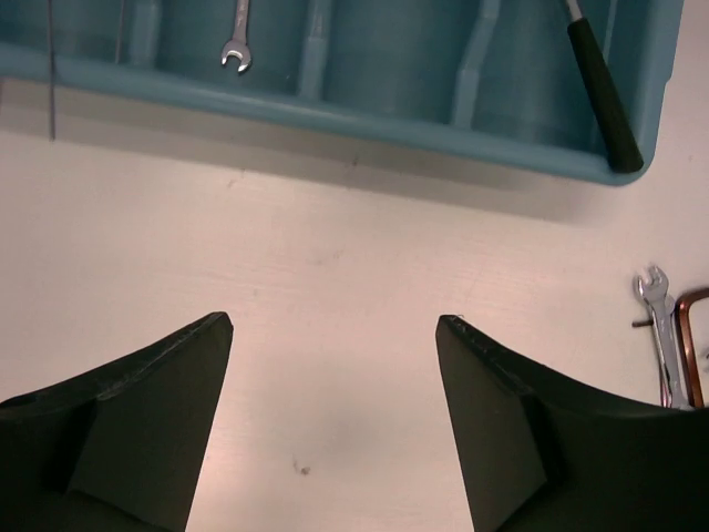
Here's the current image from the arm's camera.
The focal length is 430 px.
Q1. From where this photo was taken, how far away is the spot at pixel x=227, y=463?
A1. 0.372m

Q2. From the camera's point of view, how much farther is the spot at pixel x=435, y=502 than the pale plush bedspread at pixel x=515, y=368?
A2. can't see any pale plush bedspread

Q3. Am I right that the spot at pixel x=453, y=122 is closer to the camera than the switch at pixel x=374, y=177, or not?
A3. no switch visible

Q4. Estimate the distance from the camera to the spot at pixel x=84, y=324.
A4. 0.353m

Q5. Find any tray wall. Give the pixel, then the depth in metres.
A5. x=365, y=115, 0.283m

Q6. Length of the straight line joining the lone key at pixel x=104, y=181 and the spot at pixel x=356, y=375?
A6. not found

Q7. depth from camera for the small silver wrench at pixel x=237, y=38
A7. 0.331m

